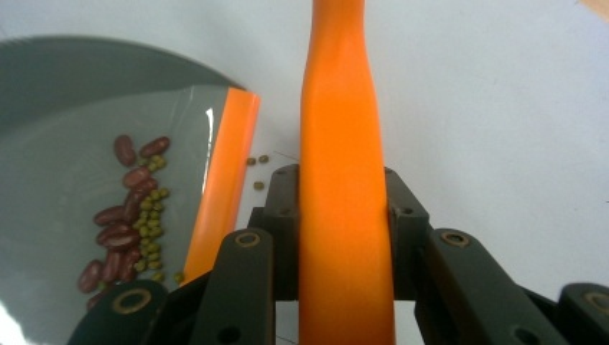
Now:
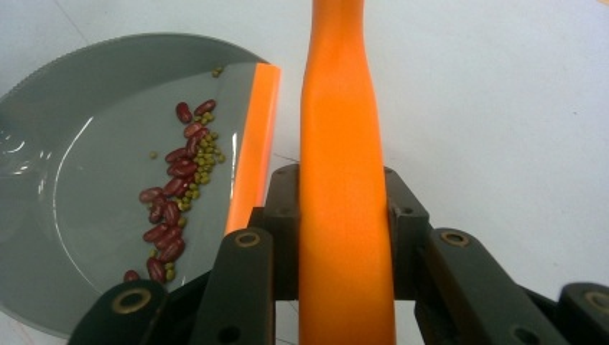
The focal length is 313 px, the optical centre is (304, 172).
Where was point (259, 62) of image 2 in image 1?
[231, 87]
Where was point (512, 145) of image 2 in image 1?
[535, 235]
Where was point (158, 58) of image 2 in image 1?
[90, 71]
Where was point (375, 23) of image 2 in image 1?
[385, 45]
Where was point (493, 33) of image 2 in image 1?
[525, 78]
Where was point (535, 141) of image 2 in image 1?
[562, 231]
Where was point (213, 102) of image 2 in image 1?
[166, 141]
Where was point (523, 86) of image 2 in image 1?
[554, 155]
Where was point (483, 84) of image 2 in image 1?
[508, 146]
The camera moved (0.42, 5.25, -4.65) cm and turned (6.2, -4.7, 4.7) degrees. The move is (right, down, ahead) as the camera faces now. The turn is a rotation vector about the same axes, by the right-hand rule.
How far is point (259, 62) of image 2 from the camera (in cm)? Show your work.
In image 1: (231, 87)
Lens distortion: small
With the camera's turn undone = (231, 87) rotated by (-6.2, 4.7, -4.7) degrees = (254, 128)
Parallax in y = 128 − 62 = 66 px
Pixels from centre = 128 − 172 = -44 px
Depth = (focal length × move down − pixels from centre × move ahead) ÷ parallax = (313 × 5.25 − (-44) × (-4.65)) ÷ 66 = (1643.25 − 204.6) ÷ 66 = 1438.65 ÷ 66 = 21.8 cm
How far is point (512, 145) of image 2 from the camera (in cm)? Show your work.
In image 1: (535, 235)
Lens distortion: small
With the camera's turn undone = (535, 235) rotated by (-6.2, 4.7, -4.7) degrees = (591, 255)
Parallax in y = 255 − 145 = 110 px
Pixels from centre = 255 − 172 = 83 px
Depth = (focal length × move down − pixels from centre × move ahead) ÷ parallax = (313 × 5.25 − 83 × (-4.65)) ÷ 110 = (1643.25 − (-385.95)) ÷ 110 = 2029.2 ÷ 110 = 18.4 cm
